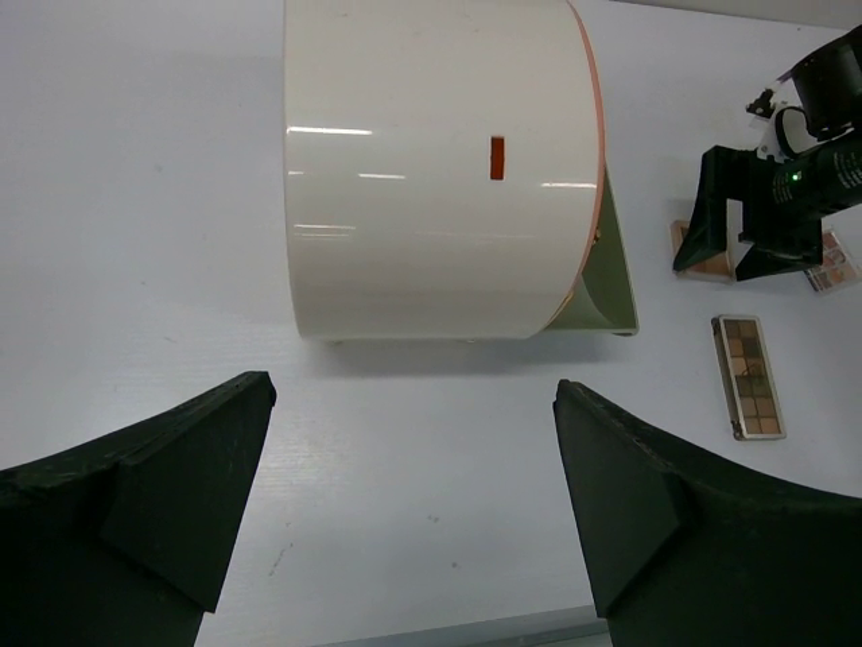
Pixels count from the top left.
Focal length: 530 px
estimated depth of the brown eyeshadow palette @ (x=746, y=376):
53.8 centimetres
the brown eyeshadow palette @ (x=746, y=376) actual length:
12.8 centimetres
